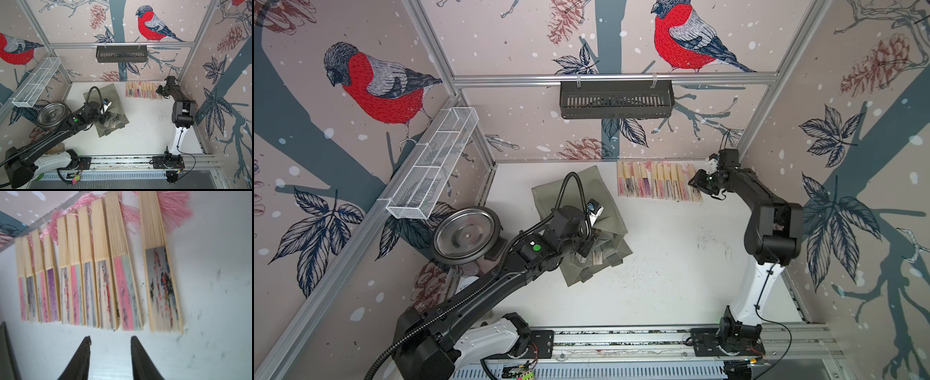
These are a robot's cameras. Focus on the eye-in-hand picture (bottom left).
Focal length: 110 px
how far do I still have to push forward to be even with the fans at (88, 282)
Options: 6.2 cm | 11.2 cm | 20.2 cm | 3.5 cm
11.2 cm
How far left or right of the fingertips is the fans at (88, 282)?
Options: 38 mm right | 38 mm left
38 mm left
